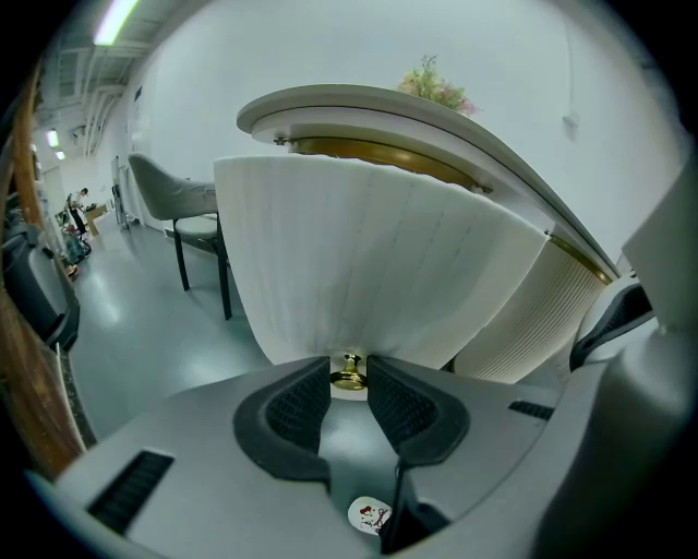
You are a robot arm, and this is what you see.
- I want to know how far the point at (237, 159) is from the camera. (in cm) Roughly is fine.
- 7 centimetres
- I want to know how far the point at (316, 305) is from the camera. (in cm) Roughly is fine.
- 10 centimetres
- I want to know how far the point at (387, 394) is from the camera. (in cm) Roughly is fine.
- 9 centimetres
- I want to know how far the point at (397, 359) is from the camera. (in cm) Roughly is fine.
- 10 centimetres
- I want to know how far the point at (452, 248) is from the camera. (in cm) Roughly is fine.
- 7 centimetres
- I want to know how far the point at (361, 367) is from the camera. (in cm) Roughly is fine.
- 11 centimetres
